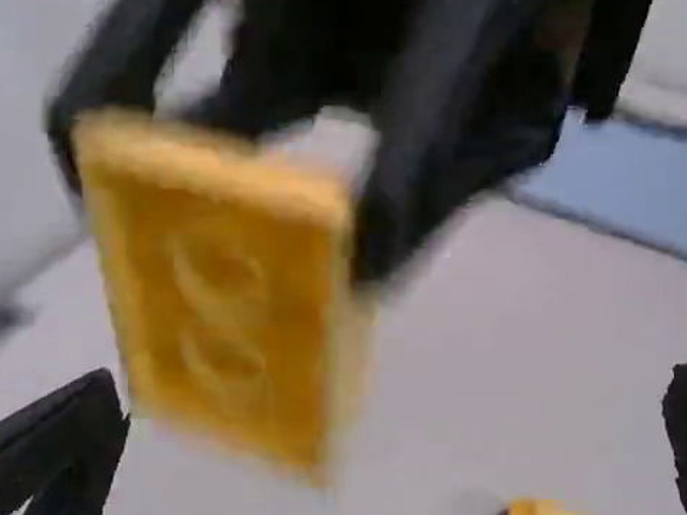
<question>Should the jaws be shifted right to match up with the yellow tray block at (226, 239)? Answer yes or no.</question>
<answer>No</answer>
